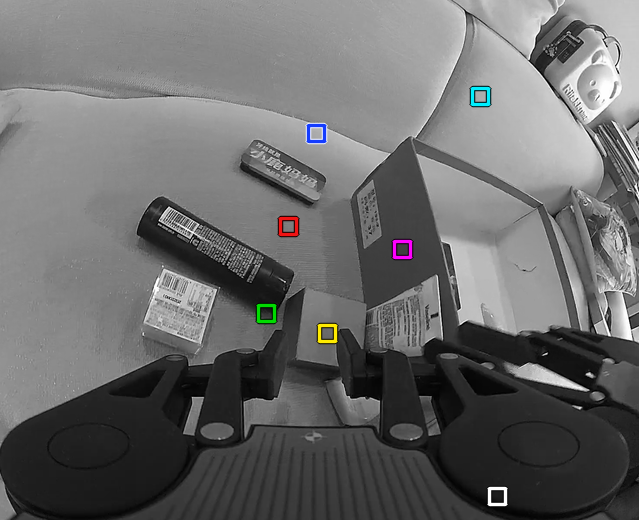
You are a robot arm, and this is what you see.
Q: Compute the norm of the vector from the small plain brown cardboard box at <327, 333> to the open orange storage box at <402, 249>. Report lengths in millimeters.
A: 94 millimetres.
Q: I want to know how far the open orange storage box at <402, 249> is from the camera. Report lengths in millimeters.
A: 264 millimetres.
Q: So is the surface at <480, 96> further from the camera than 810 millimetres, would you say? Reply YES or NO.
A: NO.
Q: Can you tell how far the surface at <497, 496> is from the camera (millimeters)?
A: 37 millimetres.
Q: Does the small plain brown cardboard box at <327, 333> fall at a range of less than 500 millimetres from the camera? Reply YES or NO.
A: YES.
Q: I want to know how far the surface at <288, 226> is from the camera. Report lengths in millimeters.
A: 303 millimetres.
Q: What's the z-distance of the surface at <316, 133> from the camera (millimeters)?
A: 400 millimetres.
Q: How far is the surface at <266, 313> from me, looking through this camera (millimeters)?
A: 255 millimetres.
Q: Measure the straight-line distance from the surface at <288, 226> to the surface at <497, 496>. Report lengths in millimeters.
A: 282 millimetres.
